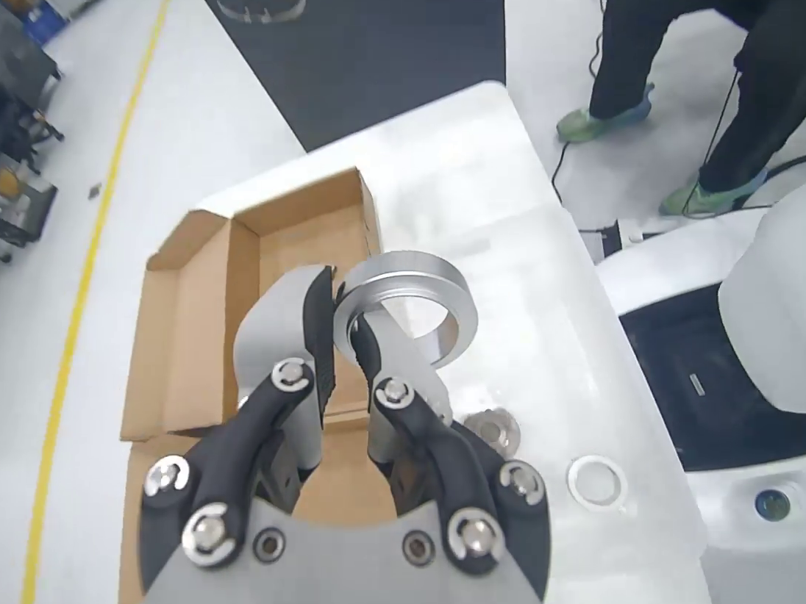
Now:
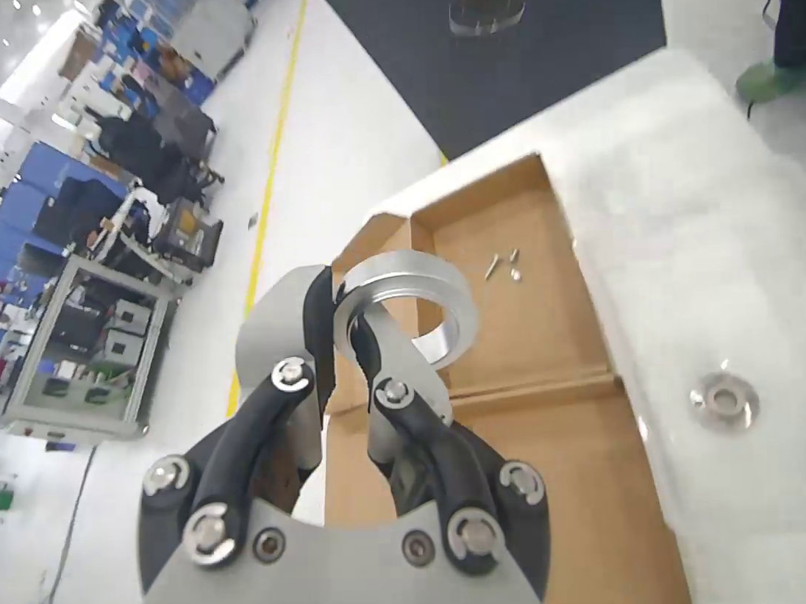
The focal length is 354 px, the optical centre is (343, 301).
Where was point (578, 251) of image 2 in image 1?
hidden
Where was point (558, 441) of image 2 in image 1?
[350, 467]
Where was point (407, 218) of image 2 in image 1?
[227, 219]
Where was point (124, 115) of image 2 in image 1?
out of view
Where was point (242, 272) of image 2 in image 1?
[78, 251]
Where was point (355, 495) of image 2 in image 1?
hidden
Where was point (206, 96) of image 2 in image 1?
[53, 35]
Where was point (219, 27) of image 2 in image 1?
out of view
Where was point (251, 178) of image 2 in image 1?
[99, 141]
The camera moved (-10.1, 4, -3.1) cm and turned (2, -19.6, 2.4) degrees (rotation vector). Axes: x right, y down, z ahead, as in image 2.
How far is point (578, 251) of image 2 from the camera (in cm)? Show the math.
Match in image 1: hidden, so can't triangulate
Depth by eye ≈ 43.4 cm
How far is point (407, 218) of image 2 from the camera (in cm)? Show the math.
Match in image 1: (227, 219)
Lens distortion: small
With the camera's turn undone = (227, 219) rotated by (-2, 19.6, -2.4) degrees = (349, 238)
Disparity in x = 349 − 407 = -58 px
Pixels from centre = 349 − 343 = 6 px
Depth = (focal length × move right − pixels from centre × move ahead) / disparity = (354 × (-10.1) − 6 × (-3.1)) / (-58) = (-3575.4 − (-18.6)) / (-58) = -3556.8 / (-58) = 61.3 cm
